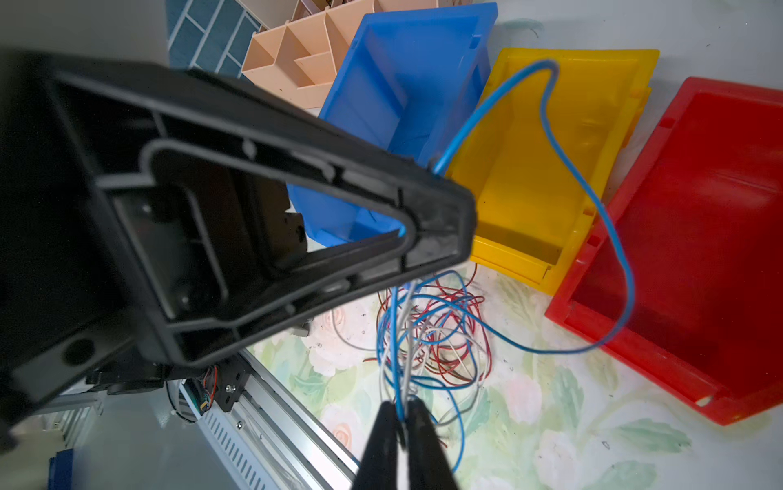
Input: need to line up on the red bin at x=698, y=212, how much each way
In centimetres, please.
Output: 25.2 centimetres to the right, 1.5 centimetres up.
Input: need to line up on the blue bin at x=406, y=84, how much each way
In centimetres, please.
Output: 1.1 centimetres to the right, 11.2 centimetres up.
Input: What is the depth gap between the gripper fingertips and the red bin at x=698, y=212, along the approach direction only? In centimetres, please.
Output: 16.0 centimetres.
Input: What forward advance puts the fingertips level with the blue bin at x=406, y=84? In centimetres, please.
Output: 34.8 centimetres.
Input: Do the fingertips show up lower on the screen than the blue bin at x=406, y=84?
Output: Yes.
